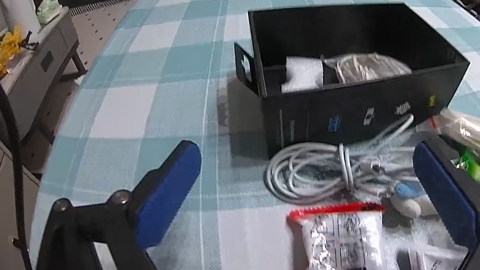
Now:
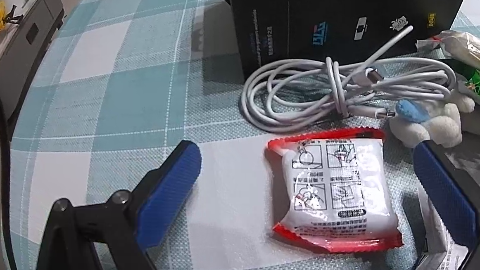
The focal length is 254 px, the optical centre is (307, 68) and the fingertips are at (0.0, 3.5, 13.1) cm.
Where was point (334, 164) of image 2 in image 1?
[343, 234]
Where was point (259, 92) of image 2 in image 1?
[282, 169]
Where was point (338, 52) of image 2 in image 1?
[349, 135]
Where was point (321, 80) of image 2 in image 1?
[334, 161]
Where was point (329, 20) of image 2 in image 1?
[342, 114]
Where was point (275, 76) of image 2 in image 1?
[296, 157]
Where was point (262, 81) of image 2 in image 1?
[284, 161]
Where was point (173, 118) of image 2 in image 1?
[206, 187]
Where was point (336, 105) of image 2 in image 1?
[346, 185]
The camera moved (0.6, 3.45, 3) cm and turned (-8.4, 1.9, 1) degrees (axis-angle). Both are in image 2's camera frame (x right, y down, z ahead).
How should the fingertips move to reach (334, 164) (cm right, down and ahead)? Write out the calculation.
Same point in image 1: (343, 234)
Lens distortion: too large to triangulate
Depth ≈ 11.2 cm
Right of the camera ≈ 1.2 cm
Down from the camera ≈ 4.5 cm
From the fingertips = (right, down, depth) − fingertips = (1.2, 4.5, 11.2) − (0.0, 3.5, 13.1) = (1.2, 1.0, -1.9) cm
Between the fingers? yes
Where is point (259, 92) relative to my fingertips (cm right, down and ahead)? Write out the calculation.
Same point in image 1: (282, 169)
Lens distortion: too large to triangulate
Depth ≈ 16.2 cm
Right of the camera ≈ -3.2 cm
Down from the camera ≈ 1.6 cm
From the fingertips = (right, down, depth) − fingertips = (-3.2, 1.6, 16.2) − (0.0, 3.5, 13.1) = (-3.2, -1.9, 3.1) cm
Between the fingers? no
